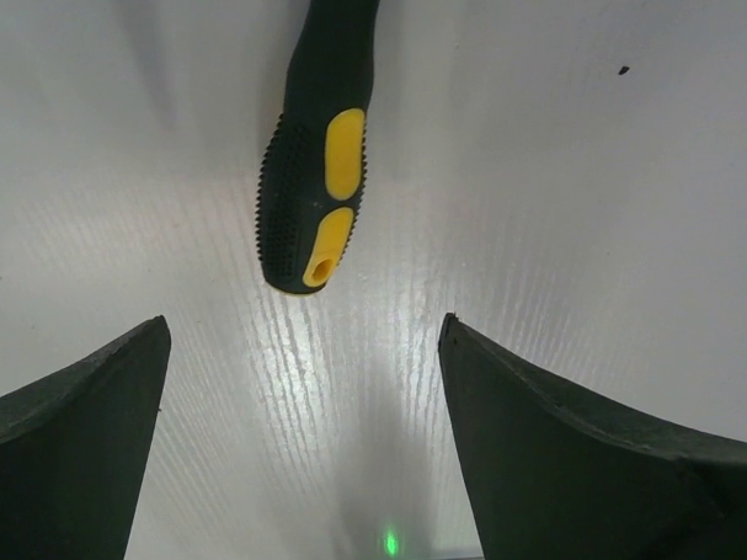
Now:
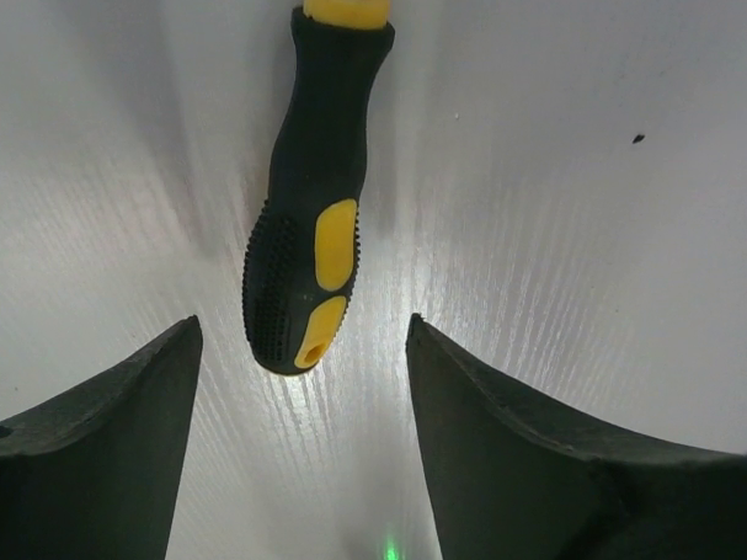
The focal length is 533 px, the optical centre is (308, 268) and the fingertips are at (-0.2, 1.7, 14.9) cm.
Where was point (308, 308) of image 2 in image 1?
[317, 216]
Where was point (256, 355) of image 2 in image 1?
[267, 273]
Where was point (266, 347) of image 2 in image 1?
[277, 261]
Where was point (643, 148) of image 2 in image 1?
[627, 81]
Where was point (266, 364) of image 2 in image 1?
[276, 283]
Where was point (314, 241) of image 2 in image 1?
[324, 147]
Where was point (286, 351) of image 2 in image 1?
[295, 265]
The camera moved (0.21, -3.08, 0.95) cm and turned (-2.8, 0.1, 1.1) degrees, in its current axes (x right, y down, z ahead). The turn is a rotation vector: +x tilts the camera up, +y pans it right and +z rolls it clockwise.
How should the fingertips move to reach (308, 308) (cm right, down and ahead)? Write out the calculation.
In image 1: (317, 216)
Lens distortion: small
Without the rotation = (317, 216) rotated by (2.8, -0.1, -1.1) degrees = (315, 189)
Disparity in y = 189 - 308 = -119 px
Pixels from centre = 189 - 268 = -79 px
Depth = (focal length × move down - pixels from centre × move ahead) / disparity = (533 × (-3.08) - (-79) × 0.95) / (-119) = (-1641.64 - (-75.05)) / (-119) = -1566.59 / (-119) = 13.2 cm
Right of the camera = (x - centre x) × depth / focal length = (308 - 308) × 13.2 / 533 = 0.0 cm
Down from the camera = (y - centre y) × depth / focal length = (308 - 268) × 13.2 / 533 = 1.0 cm
From the fingertips = (right, down, depth) - fingertips = (0.0, 1.0, 13.2) - (-0.2, 1.7, 14.9) = (0.2, -0.7, -1.7) cm
Between the fingers? no
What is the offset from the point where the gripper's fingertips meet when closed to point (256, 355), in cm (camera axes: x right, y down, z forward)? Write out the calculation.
In image 1: (267, 273)
Lens distortion: small
Without the rotation = (267, 273) rotated by (2.8, -0.1, -1.1) degrees = (266, 248)
Disparity in y = 248 - 355 = -107 px
Pixels from centre = 248 - 268 = -20 px
Depth = (focal length × move down - pixels from centre × move ahead) / disparity = (533 × (-3.08) - (-20) × 0.95) / (-107) = (-1641.64 - (-19)) / (-107) = -1622.64 / (-107) = 15.2 cm
Right of the camera = (x - centre x) × depth / focal length = (256 - 308) × 15.2 / 533 = -1.5 cm
Down from the camera = (y - centre y) × depth / focal length = (355 - 268) × 15.2 / 533 = 2.5 cm
From the fingertips = (right, down, depth) - fingertips = (-1.5, 2.5, 15.2) - (-0.2, 1.7, 14.9) = (-1.3, 0.8, 0.3) cm
Between the fingers? yes
